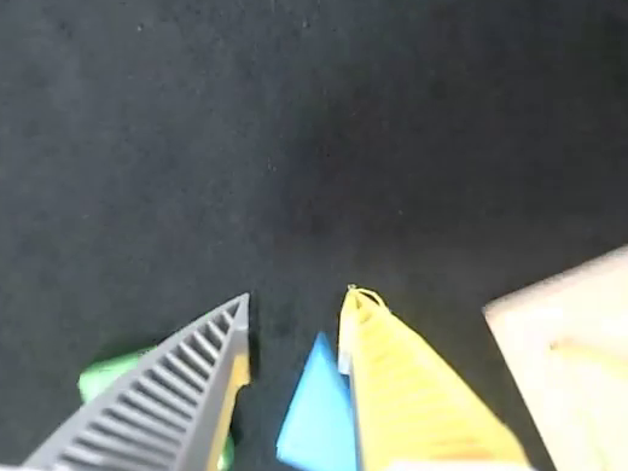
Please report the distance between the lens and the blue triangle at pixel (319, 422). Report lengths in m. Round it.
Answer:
0.14 m
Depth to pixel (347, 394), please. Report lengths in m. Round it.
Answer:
0.14 m
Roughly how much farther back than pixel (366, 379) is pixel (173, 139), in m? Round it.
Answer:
0.04 m
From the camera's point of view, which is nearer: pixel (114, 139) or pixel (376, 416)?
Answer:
pixel (376, 416)
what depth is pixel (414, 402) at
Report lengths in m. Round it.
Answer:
0.10 m
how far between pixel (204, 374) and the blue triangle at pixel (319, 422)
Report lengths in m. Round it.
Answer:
0.05 m
